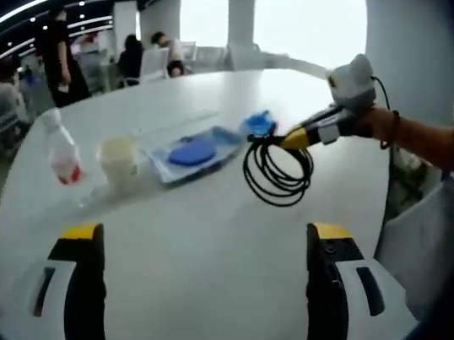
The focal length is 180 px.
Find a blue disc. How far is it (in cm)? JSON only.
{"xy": [199, 150], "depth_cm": 38.3}
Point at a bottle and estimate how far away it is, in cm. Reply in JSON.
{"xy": [64, 159], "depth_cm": 20.2}
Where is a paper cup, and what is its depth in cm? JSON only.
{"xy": [118, 164], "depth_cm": 25.1}
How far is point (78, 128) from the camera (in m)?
0.508
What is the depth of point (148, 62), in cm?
188.0
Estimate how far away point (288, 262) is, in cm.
18.9
